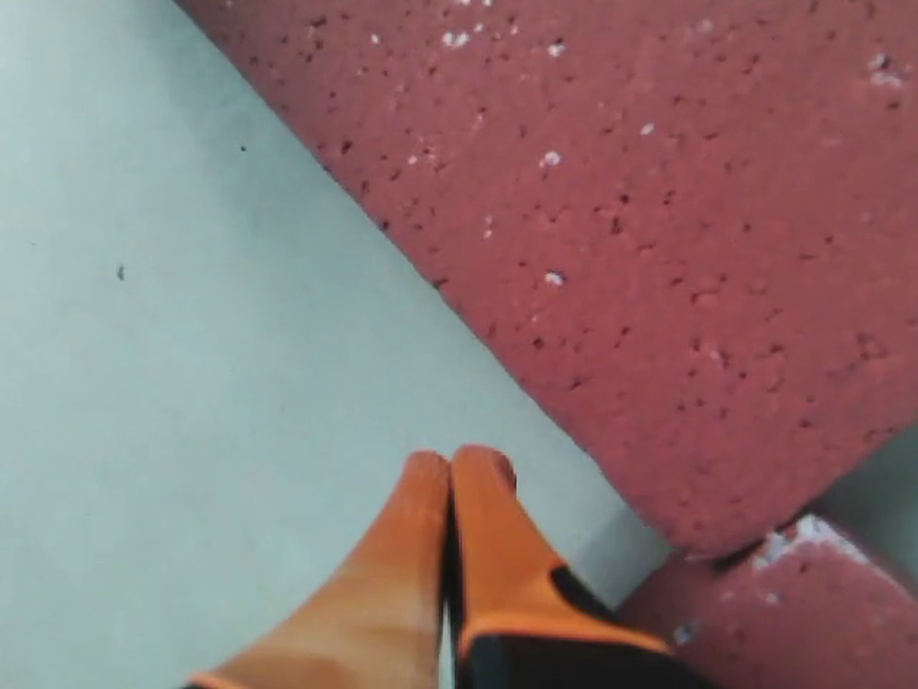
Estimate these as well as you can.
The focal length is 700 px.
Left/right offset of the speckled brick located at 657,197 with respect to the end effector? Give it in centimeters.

right: 3.4

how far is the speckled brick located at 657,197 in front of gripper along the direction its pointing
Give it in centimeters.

1.5

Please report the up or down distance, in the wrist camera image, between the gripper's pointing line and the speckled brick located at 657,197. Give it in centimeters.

up: 4.9

